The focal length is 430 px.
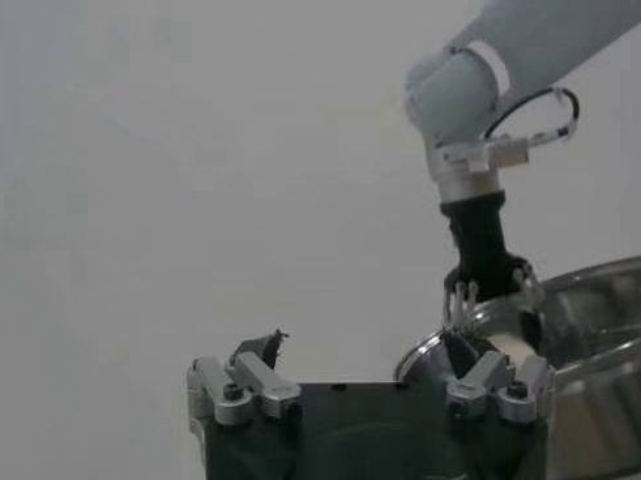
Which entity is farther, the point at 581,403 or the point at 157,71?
the point at 157,71

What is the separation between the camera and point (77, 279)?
682 mm

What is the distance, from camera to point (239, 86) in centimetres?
72.9

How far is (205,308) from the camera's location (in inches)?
27.47

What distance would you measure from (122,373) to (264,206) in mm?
344

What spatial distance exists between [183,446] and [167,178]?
1.400ft

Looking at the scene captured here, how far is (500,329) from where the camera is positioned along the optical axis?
43.8 cm

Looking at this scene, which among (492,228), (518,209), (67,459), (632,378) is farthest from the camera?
(518,209)

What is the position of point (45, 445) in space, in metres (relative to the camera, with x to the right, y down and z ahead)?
(-0.418, 0.312, 0.665)

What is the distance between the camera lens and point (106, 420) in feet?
2.211

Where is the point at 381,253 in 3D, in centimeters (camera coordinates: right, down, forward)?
(10.5, 2.3, 73.0)

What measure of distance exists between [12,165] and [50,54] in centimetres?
18.5

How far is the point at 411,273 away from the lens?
2.398 feet

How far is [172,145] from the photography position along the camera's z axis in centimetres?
71.0

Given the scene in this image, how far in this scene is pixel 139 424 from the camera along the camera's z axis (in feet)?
2.224

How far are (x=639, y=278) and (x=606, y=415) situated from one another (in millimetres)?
231

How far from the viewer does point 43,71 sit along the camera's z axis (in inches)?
27.19

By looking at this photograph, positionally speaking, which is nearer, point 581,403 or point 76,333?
point 581,403

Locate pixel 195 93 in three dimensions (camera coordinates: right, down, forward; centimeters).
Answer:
(-20.6, -24.3, 71.9)

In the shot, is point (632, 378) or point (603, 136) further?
point (603, 136)

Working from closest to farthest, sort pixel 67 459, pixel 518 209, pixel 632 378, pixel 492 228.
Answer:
pixel 632 378 < pixel 492 228 < pixel 67 459 < pixel 518 209

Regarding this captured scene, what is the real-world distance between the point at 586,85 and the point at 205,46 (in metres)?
0.717

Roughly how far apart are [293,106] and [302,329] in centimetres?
37.6
